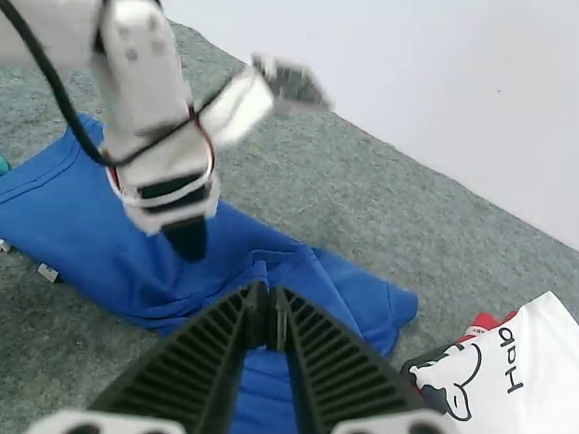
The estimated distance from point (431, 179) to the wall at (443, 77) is 5.2 inches.
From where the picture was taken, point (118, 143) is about 7.8 inches away.
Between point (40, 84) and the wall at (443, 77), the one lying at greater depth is the wall at (443, 77).
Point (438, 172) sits 23.0 inches from the camera.
